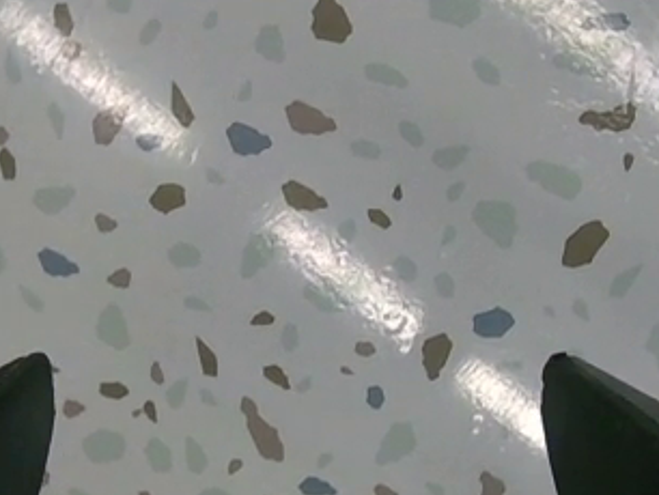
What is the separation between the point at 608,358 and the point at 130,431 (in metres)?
0.205

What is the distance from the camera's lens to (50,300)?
1.214 feet

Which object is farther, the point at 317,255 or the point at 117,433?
the point at 117,433

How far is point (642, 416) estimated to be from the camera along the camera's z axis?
11.3cm

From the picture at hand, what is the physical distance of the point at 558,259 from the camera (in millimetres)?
324

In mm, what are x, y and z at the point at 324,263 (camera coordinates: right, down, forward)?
(-2, 7, 342)

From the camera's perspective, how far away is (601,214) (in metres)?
0.318

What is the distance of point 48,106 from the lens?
0.355m

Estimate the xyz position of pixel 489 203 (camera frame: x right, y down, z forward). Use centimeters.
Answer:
(6.1, -1.7, 32.6)

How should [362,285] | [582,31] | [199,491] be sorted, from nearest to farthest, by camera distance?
[582,31] → [362,285] → [199,491]

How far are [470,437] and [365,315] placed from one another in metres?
0.065

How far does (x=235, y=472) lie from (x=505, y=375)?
0.406 feet

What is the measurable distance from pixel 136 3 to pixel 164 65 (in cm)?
2.7

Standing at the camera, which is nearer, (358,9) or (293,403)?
(358,9)

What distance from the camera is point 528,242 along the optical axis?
0.325 m

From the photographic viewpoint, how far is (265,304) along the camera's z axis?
13.78 inches

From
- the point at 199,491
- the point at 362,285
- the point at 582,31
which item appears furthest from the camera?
the point at 199,491

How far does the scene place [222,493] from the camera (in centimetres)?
36.9

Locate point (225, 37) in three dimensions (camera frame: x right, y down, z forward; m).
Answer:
(-0.041, -0.082, 0.335)

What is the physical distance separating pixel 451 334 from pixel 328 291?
2.04 inches

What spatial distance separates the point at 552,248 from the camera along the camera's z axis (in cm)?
32.4

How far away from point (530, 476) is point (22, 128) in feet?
0.841
